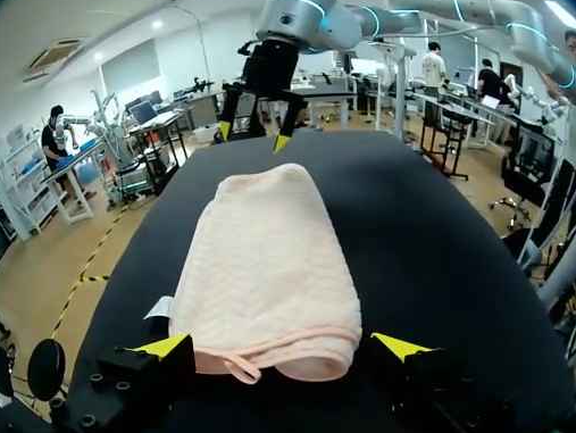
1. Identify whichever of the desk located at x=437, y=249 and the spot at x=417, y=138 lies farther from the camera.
The spot at x=417, y=138.
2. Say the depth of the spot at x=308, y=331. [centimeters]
18.6 centimeters.
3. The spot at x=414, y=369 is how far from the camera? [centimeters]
6.0 centimeters.
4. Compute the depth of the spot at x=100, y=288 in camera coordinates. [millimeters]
1242 millimeters.
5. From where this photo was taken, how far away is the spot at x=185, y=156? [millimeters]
2558 millimeters.
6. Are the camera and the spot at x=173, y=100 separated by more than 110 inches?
Yes.
